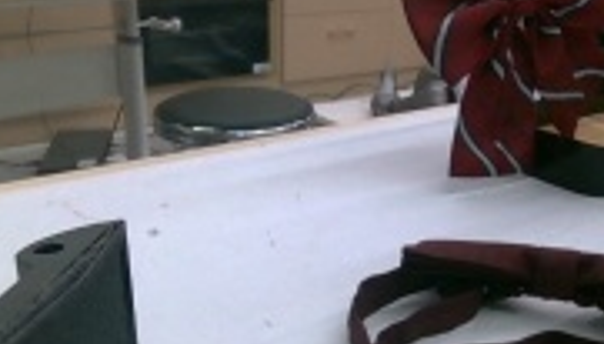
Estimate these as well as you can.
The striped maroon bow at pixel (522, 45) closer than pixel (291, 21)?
yes
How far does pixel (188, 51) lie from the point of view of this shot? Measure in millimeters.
approx. 2807 mm
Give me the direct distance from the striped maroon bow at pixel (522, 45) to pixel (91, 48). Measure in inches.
approx. 67.3 in
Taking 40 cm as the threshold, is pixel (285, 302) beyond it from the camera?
no
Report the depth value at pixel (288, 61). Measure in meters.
approx. 3.008 m
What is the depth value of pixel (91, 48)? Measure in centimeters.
approx. 195.4 cm
